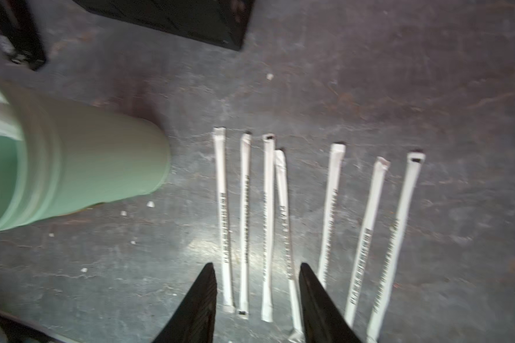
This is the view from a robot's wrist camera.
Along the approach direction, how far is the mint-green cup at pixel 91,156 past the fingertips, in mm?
About 90 millimetres.
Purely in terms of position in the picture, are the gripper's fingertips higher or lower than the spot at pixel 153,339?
Higher.
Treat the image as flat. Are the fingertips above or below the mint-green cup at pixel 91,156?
Below.
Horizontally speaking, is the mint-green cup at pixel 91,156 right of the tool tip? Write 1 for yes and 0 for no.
0
